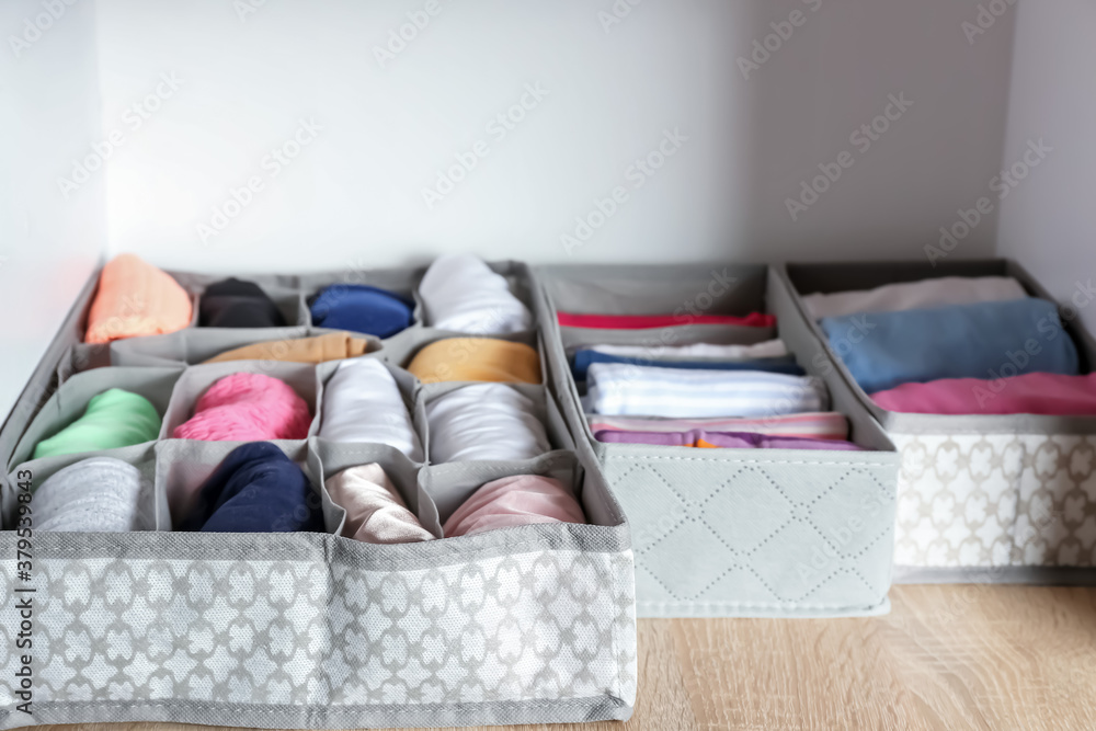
| the fabric storage box at (734, 491)_width | 0.148 meters |
| the mustard yellow rolled garment at (299, 350) or the fabric storage box at (734, 491) farther away | The mustard yellow rolled garment |
| the rolled clothing item at (755, 426) length | 0.159 meters |
